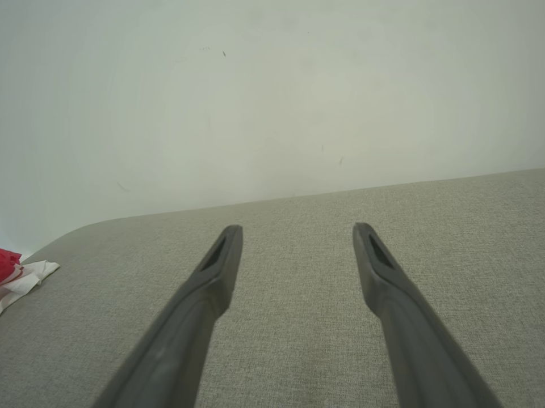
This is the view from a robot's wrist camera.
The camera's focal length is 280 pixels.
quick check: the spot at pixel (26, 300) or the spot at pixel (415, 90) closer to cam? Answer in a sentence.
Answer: Between the spot at pixel (26, 300) and the spot at pixel (415, 90), the one that comes first in depth is the spot at pixel (26, 300).
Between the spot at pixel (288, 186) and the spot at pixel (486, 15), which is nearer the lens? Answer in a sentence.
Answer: Comparing the spot at pixel (486, 15) with the spot at pixel (288, 186), the nearer to the camera is the spot at pixel (486, 15).
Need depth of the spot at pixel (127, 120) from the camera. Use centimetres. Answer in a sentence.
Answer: The spot at pixel (127, 120) is at a depth of 65.0 cm.
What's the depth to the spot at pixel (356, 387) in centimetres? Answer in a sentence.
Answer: The distance from the camera to the spot at pixel (356, 387) comes out to 16.8 cm.
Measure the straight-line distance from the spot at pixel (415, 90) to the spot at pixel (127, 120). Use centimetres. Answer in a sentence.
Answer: The actual distance between the spot at pixel (415, 90) and the spot at pixel (127, 120) is close to 59.9 cm.
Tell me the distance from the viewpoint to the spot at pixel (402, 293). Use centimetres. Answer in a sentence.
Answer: The distance from the camera to the spot at pixel (402, 293) is 7.3 cm.
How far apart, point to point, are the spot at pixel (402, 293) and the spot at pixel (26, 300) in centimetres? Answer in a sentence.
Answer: From the spot at pixel (402, 293) to the spot at pixel (26, 300) it is 47.1 cm.
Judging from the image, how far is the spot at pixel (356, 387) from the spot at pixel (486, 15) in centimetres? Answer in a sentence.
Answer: The straight-line distance between the spot at pixel (356, 387) and the spot at pixel (486, 15) is 53.1 cm.
